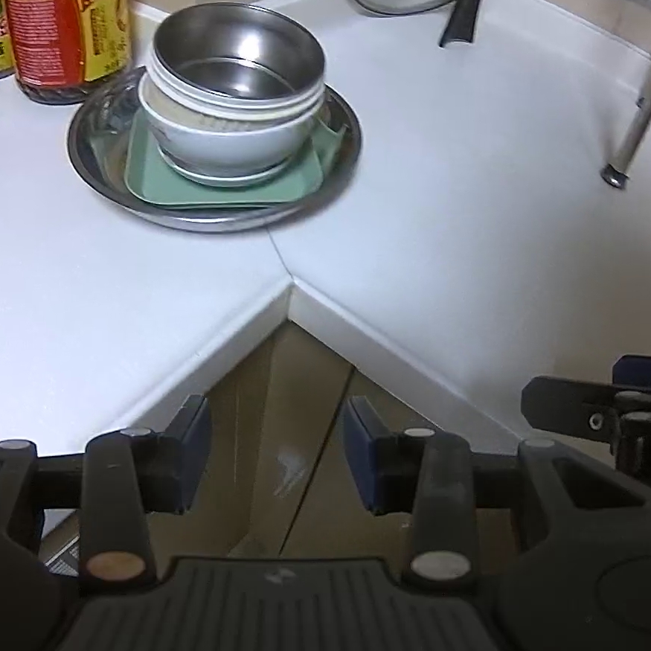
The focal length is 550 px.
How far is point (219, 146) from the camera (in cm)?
33.4
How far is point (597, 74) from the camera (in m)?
0.635
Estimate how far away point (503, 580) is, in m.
0.054
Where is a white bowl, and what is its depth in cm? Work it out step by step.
Location: (204, 152)
Opposite edges: (147, 120), (301, 147)
Size in pixels = √((301 - 147)² + (147 - 120)²) = 156 px
Physical size ≈ 10.2 cm
Depth = focal length · physical size / size in pixels = 550 · 10.2 / 156 = 36.0 cm
